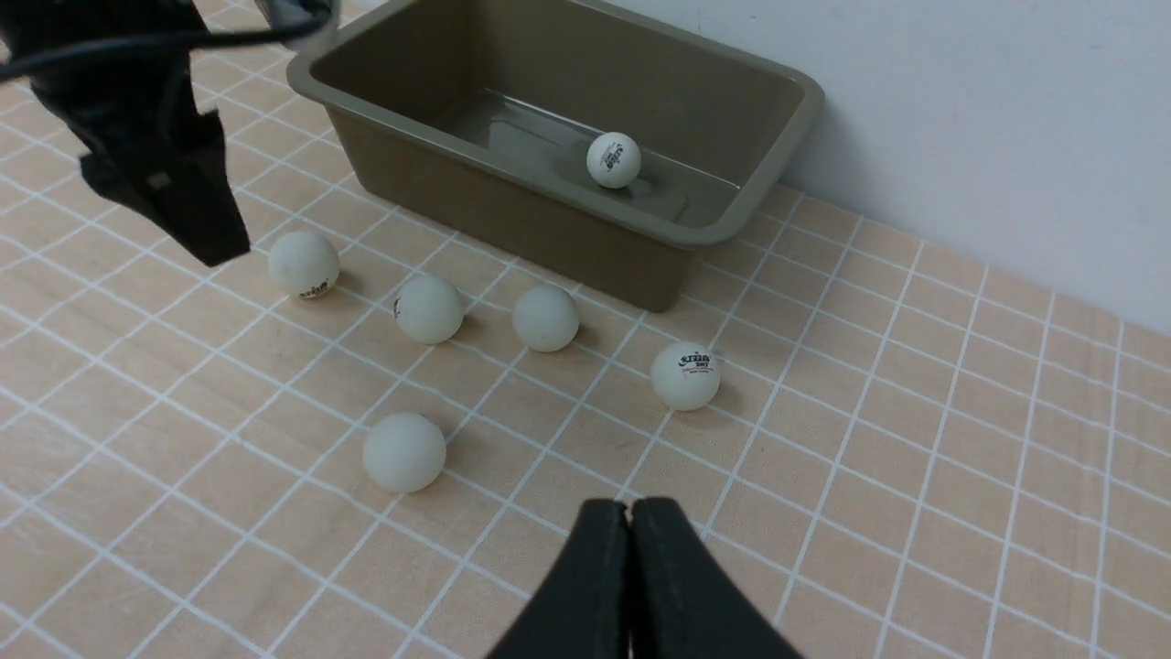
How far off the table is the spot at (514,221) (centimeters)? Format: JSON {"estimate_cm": 3.7}
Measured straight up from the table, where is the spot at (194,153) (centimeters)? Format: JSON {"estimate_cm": 15.9}
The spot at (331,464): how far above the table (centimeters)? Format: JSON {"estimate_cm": 0.0}
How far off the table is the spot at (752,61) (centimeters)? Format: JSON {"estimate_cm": 9.0}
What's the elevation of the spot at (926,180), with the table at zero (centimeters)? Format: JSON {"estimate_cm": 4.1}
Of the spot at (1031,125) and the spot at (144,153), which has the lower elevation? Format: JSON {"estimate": "spot at (1031,125)"}
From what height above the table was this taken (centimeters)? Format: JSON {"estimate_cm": 36.8}
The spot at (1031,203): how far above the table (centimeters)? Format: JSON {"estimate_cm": 5.4}
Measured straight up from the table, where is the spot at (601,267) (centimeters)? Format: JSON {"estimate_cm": 2.7}
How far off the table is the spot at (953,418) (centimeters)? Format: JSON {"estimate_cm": 0.0}
